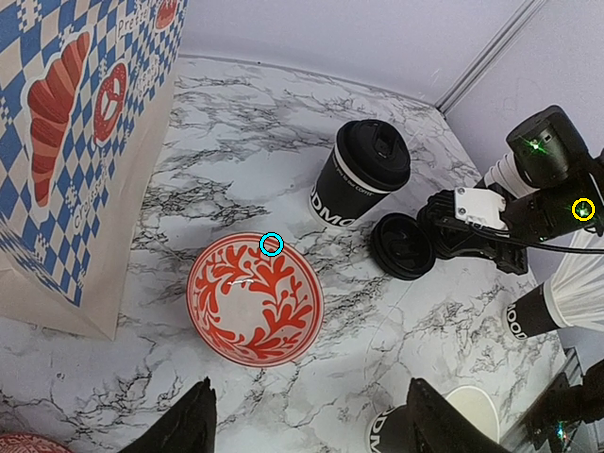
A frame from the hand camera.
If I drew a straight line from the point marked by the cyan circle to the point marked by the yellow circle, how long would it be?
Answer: 30.5 cm.
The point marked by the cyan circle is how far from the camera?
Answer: 28.3 cm.
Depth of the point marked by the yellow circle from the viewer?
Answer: 22.9 cm.
